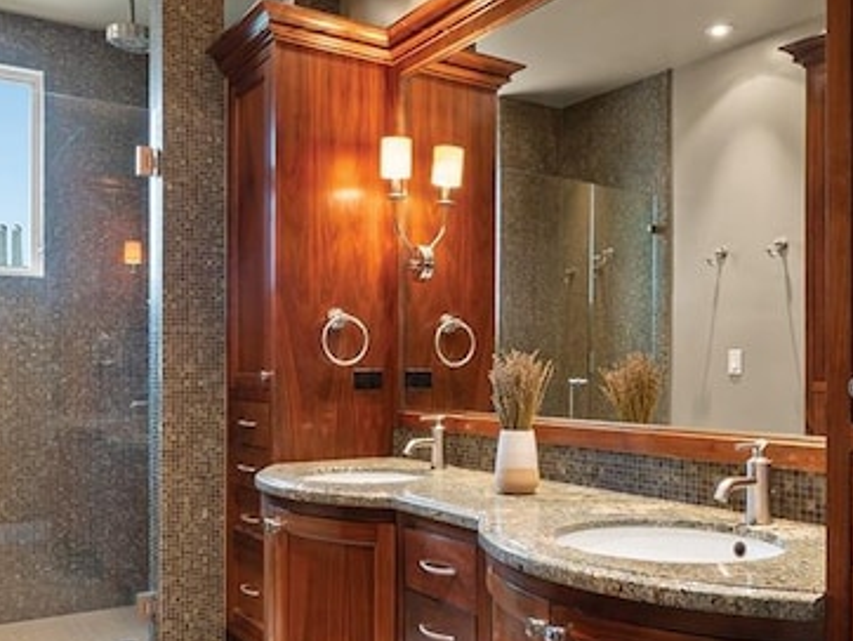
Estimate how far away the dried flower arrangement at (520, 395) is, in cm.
232.4
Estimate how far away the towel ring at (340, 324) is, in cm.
311.9
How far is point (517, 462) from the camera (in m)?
2.276
